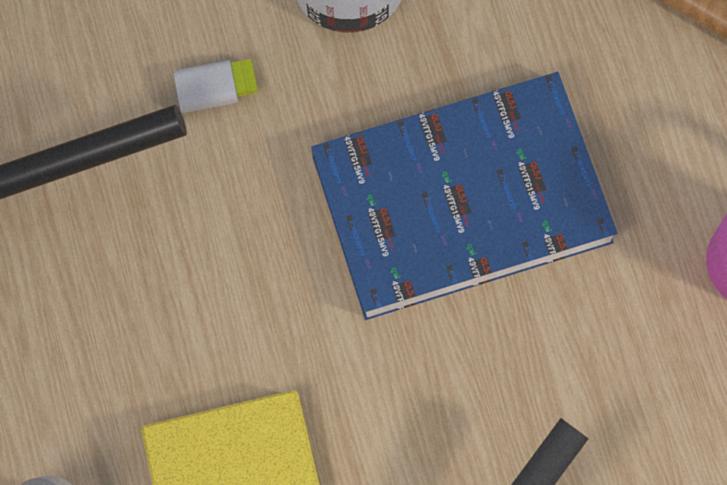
Query: Check whether the distance from the camera to the plug at [214, 84] is below 3 m.
Result: Yes.
Query: I'm wondering how far the plug at [214, 84] is from point [492, 105].
Result: 0.19 m.
Query: Point [422, 124] and the book at [463, 195]: distance?
Result: 0.06 m.
Query: Looking at this photo, what's the depth of the book at [463, 195]?
Result: 1.22 m.
Query: Distance of point [505, 145] from the lens?
Result: 1.23 m.
